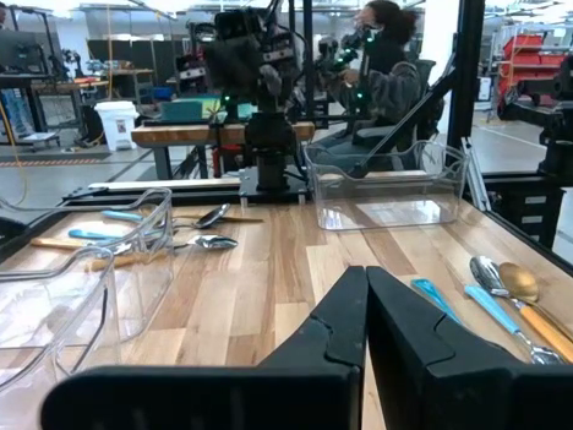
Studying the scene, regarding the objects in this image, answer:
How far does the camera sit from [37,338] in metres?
0.408

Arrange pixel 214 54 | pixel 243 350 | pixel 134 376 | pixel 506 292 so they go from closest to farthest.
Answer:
1. pixel 134 376
2. pixel 243 350
3. pixel 506 292
4. pixel 214 54

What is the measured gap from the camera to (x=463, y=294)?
427 millimetres

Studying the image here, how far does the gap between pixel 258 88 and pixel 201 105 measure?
1.360m

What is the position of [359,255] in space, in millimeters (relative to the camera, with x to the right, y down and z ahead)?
(100, 55, 534)

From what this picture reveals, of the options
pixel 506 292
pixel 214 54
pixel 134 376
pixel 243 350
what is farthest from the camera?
pixel 214 54

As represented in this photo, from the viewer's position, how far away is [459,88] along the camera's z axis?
27.17 inches

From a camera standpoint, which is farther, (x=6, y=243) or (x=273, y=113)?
(x=273, y=113)

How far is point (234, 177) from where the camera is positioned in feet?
3.101

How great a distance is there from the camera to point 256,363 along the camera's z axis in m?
0.354

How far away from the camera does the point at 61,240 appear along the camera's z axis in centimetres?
62.0

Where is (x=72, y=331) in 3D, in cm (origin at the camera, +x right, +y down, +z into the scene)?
(-21.0, 11.6, 41.6)

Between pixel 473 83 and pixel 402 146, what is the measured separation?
0.169 m

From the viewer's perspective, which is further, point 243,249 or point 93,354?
point 243,249

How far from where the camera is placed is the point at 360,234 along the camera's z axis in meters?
0.600

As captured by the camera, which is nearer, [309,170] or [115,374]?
[115,374]

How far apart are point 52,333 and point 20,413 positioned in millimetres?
103

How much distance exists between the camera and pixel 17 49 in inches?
181.72

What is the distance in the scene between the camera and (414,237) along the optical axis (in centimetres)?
57.8

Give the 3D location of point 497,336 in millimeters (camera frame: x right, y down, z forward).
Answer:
(202, 116, 358)

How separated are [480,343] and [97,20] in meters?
5.693

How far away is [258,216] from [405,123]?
1.050 feet

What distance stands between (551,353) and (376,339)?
33.4 centimetres
